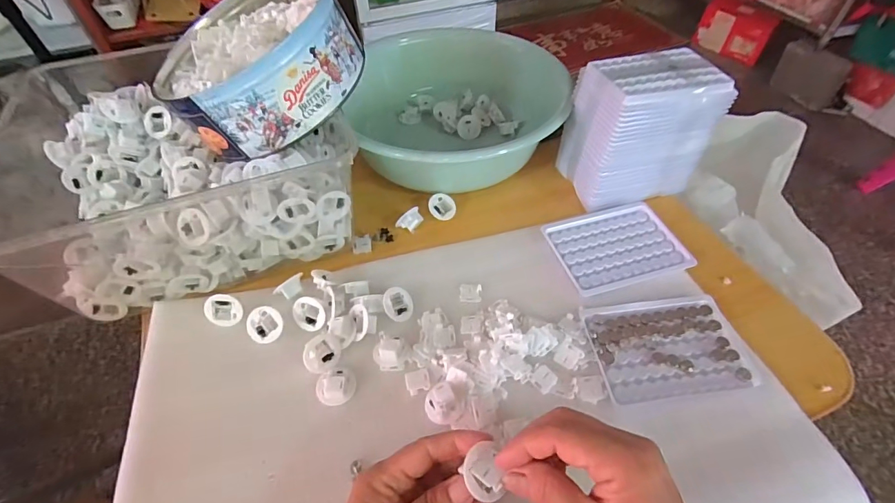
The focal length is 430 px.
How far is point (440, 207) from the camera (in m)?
0.50
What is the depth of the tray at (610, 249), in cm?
45.9
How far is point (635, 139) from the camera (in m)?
0.45
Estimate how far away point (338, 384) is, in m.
0.35
